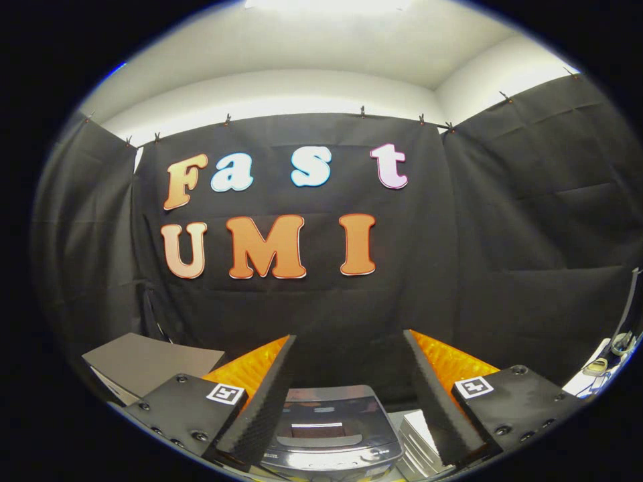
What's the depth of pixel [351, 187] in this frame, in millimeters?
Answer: 1015mm
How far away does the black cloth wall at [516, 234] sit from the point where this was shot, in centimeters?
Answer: 69.2cm
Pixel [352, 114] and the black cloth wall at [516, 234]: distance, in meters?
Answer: 1.147m
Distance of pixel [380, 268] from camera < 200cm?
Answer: Yes
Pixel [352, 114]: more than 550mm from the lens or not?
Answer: Yes
